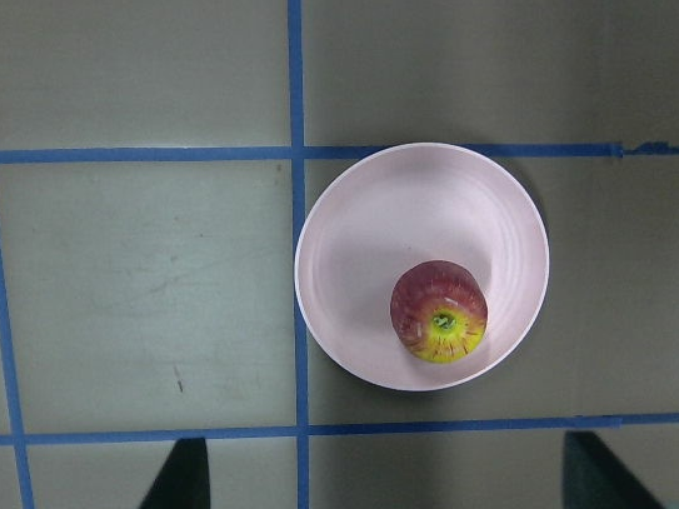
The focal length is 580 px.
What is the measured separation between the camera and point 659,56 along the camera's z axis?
44.7 cm

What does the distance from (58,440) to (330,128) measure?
35.4 cm

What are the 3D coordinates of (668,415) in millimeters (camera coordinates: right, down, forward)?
(296, 145, 524)

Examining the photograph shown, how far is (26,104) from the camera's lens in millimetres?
433

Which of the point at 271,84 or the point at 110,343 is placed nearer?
the point at 271,84

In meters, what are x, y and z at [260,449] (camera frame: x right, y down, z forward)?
(-0.069, 0.171, 0.513)

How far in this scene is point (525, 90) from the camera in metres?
0.45

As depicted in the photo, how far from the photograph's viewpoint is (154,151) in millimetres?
447

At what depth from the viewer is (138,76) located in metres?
0.43

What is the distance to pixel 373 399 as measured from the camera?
50.7 cm

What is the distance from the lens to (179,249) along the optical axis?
1.529 feet

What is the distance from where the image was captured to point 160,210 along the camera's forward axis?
458 mm

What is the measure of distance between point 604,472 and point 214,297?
1.267 ft

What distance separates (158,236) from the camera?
1.519 feet

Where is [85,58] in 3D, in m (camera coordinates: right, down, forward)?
(-0.190, -0.147, 0.428)

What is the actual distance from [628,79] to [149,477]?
0.52 metres

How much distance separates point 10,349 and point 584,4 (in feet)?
1.75

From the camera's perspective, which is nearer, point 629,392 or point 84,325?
point 84,325

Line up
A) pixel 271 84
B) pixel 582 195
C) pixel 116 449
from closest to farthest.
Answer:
pixel 271 84 < pixel 582 195 < pixel 116 449

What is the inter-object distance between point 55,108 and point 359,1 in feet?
0.80

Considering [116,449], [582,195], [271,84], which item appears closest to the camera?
[271,84]

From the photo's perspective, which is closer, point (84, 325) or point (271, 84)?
point (271, 84)

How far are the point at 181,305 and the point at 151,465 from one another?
0.15 metres
